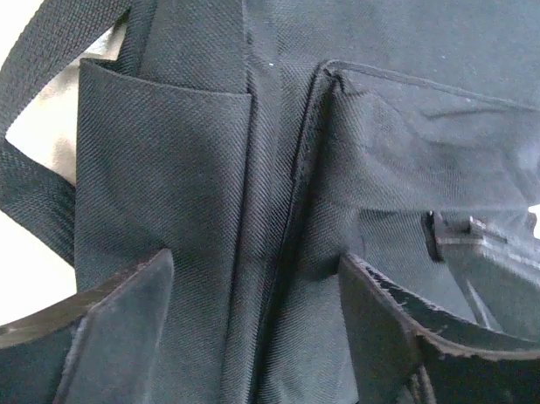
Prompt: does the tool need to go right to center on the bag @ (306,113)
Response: yes

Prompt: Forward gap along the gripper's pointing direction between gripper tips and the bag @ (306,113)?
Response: ~4.0 cm

